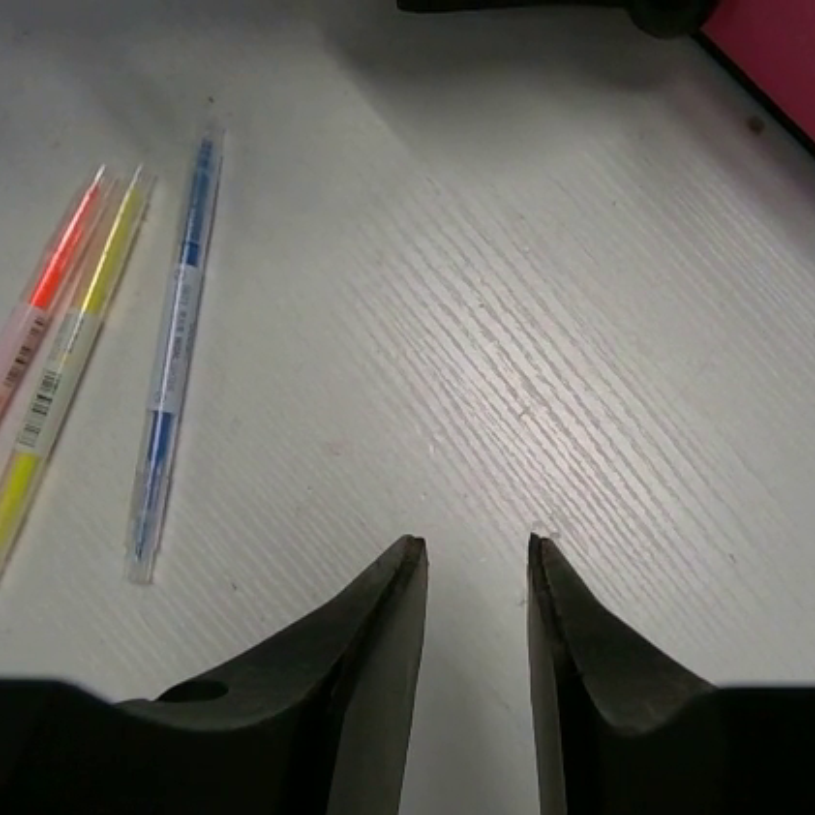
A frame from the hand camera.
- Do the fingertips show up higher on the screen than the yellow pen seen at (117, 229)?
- no
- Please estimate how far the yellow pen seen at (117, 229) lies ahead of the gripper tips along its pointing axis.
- approx. 5.4 inches
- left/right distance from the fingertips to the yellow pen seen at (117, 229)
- left 4.9 inches
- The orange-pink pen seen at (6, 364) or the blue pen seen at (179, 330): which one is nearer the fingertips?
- the blue pen
